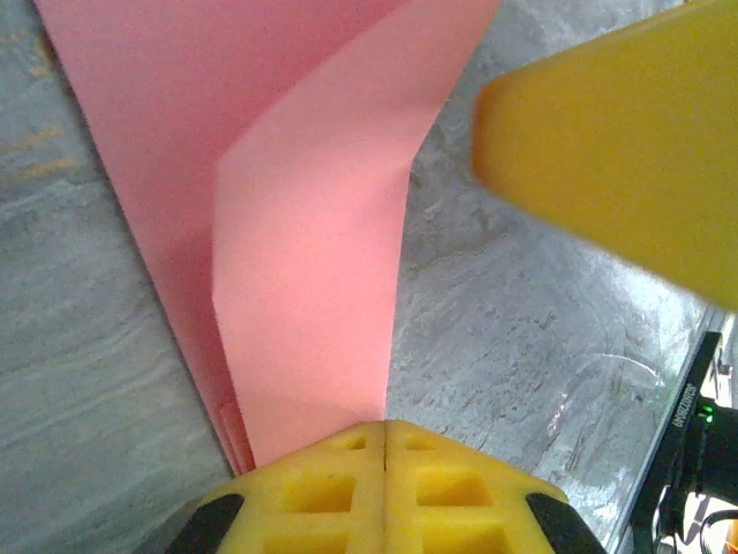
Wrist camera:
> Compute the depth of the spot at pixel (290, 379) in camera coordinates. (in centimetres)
8.0
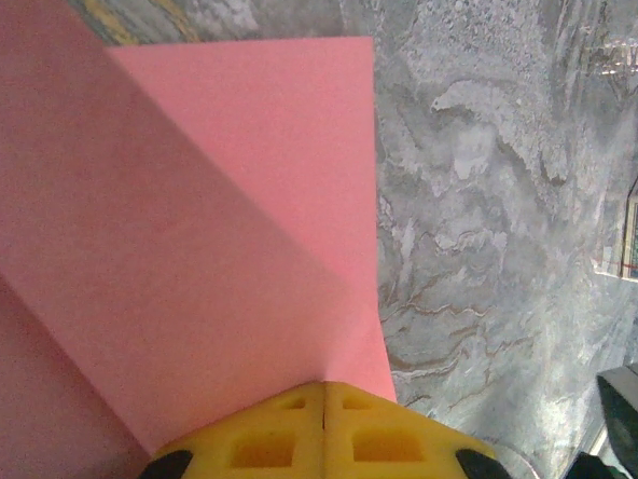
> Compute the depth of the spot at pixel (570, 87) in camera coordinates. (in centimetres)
16.9
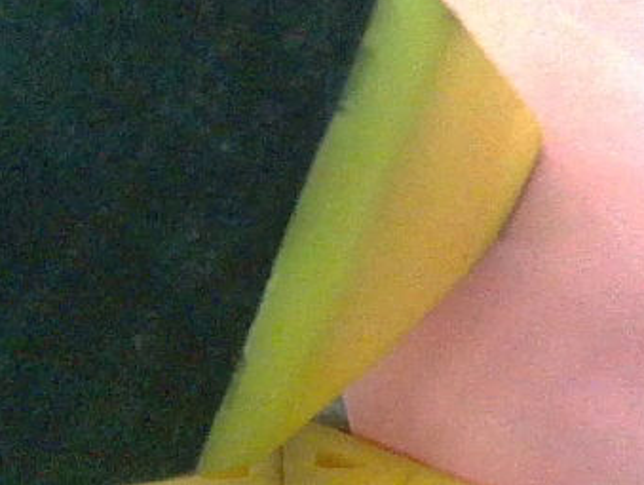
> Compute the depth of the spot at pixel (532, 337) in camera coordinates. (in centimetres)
7.9
